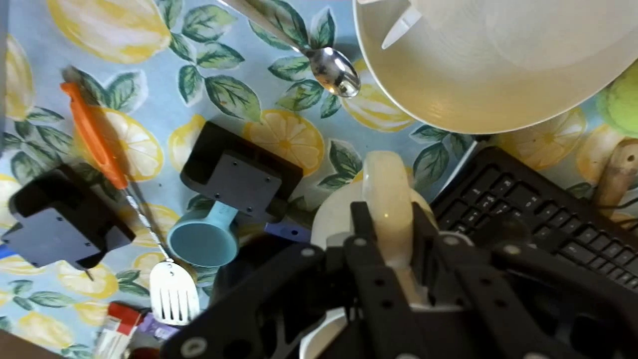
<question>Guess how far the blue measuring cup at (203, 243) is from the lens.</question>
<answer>371 mm</answer>
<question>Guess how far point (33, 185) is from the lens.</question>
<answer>342 mm</answer>
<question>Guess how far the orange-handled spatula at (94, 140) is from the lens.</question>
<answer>322 mm</answer>
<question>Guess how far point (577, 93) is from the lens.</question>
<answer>278 mm</answer>
